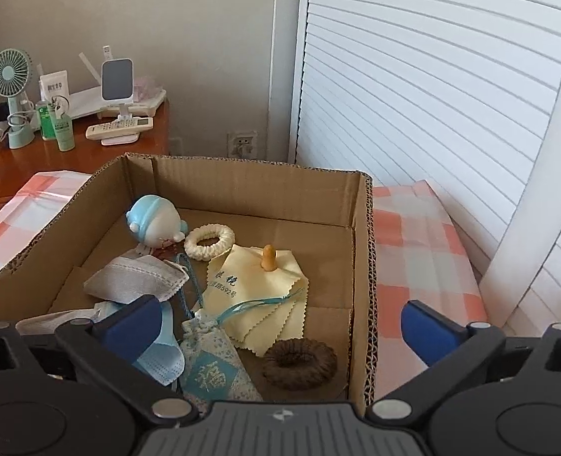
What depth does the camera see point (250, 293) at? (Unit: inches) 10.9 in
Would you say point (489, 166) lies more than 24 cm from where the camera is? yes
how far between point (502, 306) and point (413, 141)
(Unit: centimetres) 26.9 cm
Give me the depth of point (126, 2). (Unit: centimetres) 71.2 cm
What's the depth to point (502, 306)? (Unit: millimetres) 305 mm
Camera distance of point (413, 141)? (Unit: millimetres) 487 mm
